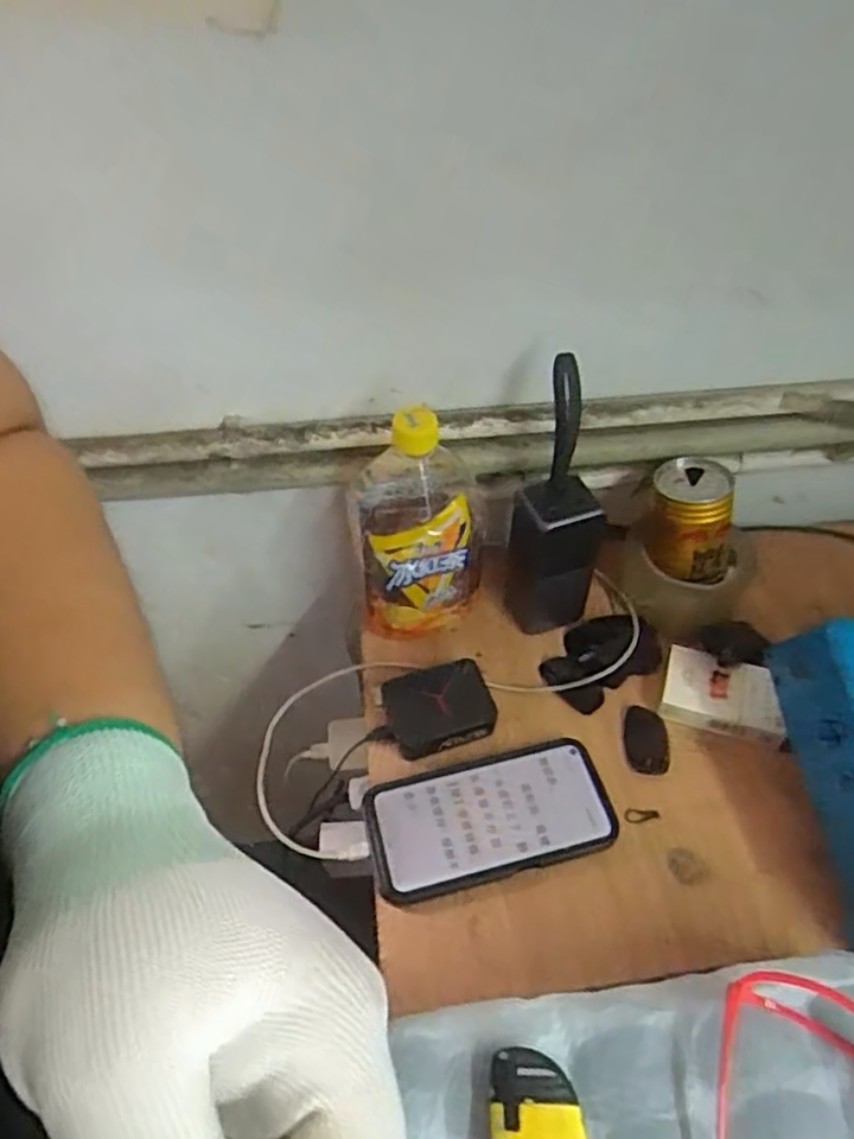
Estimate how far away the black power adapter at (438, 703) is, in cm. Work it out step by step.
Edge pixels: (385, 726), (489, 690)
True size parallel to the image plane ≈ 8.1 cm
Apparent size = √((489 - 385)² + (726 - 690)²) = 110 px
Focal length ≈ 770 px
Depth = focal length · true size / apparent size = 770 · 8.1 / 110 = 56.7 cm
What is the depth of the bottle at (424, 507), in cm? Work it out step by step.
Edge pixels: (398, 410), (436, 630)
True size parallel to the image plane ≈ 16.6 cm
Apparent size = √((436 - 398)² + (630 - 410)²) = 223 px
Depth = focal length · true size / apparent size = 770 · 16.6 / 223 = 57.3 cm
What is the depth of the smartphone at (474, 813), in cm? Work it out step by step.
Edge pixels: (370, 853), (603, 786)
True size parallel to the image plane ≈ 16.7 cm
Apparent size = √((603 - 370)² + (853 - 786)²) = 242 px
Depth = focal length · true size / apparent size = 770 · 16.7 / 242 = 53.1 cm
